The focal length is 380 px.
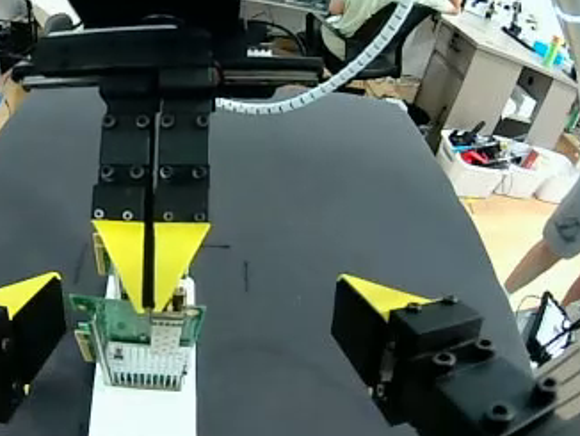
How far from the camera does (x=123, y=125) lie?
0.134 meters

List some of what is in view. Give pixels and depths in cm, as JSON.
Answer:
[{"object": "card", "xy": [146, 346], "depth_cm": 18.9}]

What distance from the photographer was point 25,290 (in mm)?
78

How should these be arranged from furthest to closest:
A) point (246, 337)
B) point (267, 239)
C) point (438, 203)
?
point (438, 203)
point (267, 239)
point (246, 337)

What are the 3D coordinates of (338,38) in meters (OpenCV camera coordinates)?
(0.272, -0.849, 1.668)

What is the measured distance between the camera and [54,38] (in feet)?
0.389

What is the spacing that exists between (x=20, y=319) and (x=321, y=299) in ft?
1.050

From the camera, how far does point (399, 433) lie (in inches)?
11.39

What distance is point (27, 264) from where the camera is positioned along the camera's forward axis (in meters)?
0.295

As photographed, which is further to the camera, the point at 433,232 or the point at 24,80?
the point at 433,232

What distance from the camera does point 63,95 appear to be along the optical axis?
18.96 inches

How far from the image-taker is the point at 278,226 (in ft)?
1.383

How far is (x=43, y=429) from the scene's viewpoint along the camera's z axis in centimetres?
20.9

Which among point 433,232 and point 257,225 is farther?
point 433,232

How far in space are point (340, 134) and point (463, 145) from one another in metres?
1.497

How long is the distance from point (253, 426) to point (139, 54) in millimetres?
276

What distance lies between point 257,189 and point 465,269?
0.291 m

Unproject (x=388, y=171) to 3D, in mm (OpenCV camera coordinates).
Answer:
(150, -64, 549)
